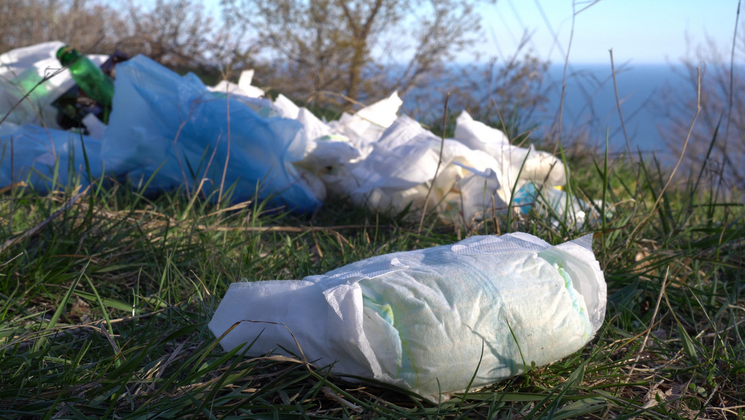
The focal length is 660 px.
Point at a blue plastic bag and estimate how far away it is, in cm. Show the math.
Pixel: (200, 140)
Endpoints: (113, 106), (320, 203)
Size in pixels = sqrt((320 - 113)^2 + (203 - 106)^2) = 229 px
Real size ≈ 26.2 cm
Distance = focal length * real size / size in pixels = 660 * 26.2 / 229 = 75.5 cm
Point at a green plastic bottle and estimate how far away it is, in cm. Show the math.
Pixel: (89, 77)
Endpoints: (63, 47), (110, 109)
Size in pixels = sqrt((110 - 63)^2 + (109 - 47)^2) = 78 px
Real size ≈ 10.7 cm
Distance = focal length * real size / size in pixels = 660 * 10.7 / 78 = 90.5 cm
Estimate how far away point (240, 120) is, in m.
0.745
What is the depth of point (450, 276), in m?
0.441
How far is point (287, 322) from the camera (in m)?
0.441
